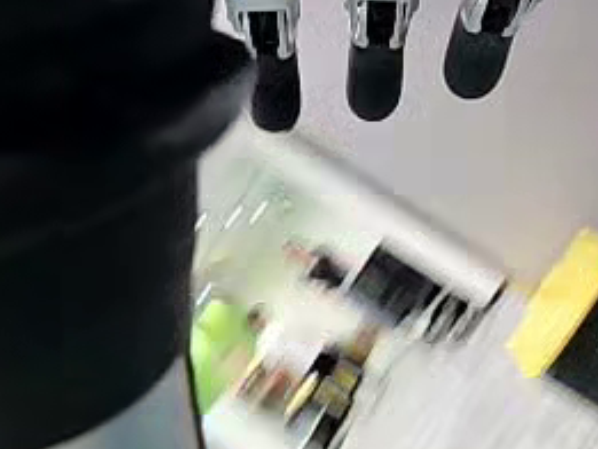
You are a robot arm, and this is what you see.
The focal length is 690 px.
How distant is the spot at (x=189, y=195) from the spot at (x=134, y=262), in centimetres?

About 0.8 cm.

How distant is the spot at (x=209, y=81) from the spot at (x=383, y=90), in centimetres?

About 11.7 cm.

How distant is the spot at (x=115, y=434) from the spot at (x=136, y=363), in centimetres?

About 0.7 cm.

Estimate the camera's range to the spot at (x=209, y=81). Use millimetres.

About 61 mm.

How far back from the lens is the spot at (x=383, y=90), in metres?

About 0.172 m.

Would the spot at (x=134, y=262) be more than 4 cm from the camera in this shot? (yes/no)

Yes.

